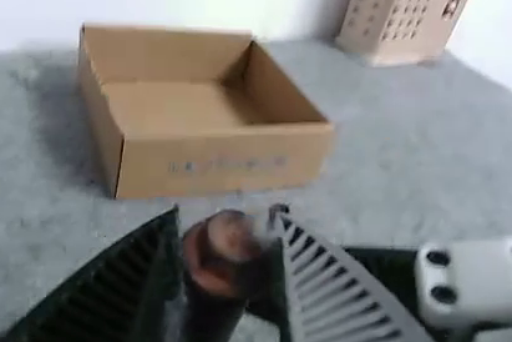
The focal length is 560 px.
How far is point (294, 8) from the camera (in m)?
0.629
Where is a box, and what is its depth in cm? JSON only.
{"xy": [196, 112], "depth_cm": 46.1}
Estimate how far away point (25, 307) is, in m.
0.271
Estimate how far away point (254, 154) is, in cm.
36.9
